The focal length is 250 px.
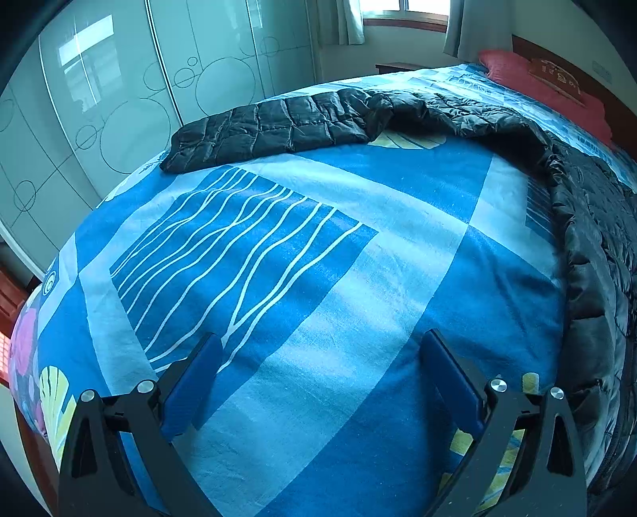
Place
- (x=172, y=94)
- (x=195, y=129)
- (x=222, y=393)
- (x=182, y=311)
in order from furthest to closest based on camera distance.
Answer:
(x=172, y=94), (x=195, y=129), (x=182, y=311), (x=222, y=393)

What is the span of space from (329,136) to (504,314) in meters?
0.19

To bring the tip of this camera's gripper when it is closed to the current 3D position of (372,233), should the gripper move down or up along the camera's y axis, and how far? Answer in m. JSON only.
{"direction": "up", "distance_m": 0.053}

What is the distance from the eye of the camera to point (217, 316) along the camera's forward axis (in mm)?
110

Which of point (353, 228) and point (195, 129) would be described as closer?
point (353, 228)

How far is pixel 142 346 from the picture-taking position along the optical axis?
0.10m

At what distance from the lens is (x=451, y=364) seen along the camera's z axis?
0.252 feet

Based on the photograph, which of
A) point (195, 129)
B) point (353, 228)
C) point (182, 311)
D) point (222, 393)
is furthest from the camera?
point (195, 129)

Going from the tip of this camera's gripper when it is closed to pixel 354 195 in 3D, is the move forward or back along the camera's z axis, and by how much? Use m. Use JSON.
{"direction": "forward", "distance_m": 0.021}

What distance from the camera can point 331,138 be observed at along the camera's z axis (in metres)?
0.19

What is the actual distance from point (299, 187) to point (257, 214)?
0.04 metres

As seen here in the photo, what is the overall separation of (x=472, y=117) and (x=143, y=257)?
0.33 m

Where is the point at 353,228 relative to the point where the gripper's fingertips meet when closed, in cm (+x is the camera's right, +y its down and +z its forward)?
(1.8, -5.6, 0.5)

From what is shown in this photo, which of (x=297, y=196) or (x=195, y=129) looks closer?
(x=297, y=196)

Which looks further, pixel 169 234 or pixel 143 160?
pixel 143 160

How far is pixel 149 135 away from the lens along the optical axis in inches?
41.97

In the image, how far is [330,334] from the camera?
102 millimetres

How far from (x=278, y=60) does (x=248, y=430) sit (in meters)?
2.21

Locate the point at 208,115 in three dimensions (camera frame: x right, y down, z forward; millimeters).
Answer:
(-780, -1043, 1306)

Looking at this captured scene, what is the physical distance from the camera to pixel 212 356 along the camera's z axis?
92mm

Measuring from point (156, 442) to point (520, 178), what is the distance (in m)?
0.29

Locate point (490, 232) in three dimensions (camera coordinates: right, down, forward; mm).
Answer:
(107, -21, 126)

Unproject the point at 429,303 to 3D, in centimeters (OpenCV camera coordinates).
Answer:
(5.1, 1.7, 10.7)

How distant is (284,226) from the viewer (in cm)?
14.1

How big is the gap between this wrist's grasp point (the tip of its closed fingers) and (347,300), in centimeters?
3.0

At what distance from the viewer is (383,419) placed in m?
0.08

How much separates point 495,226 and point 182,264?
7.93 inches
